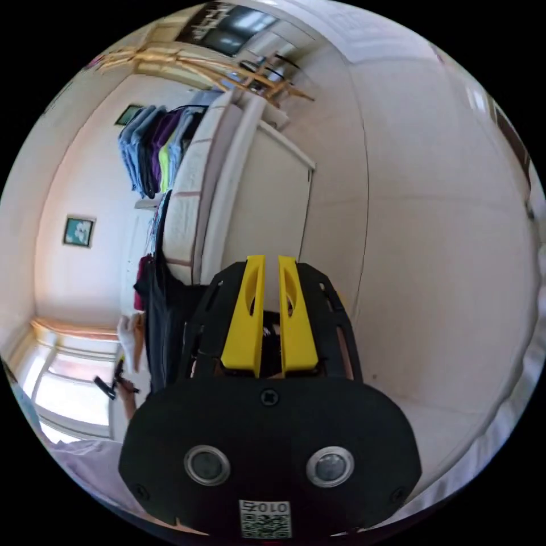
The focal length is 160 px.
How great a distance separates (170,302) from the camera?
1.084 feet

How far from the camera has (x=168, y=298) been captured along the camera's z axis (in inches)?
13.12

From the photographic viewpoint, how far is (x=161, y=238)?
13.87 inches
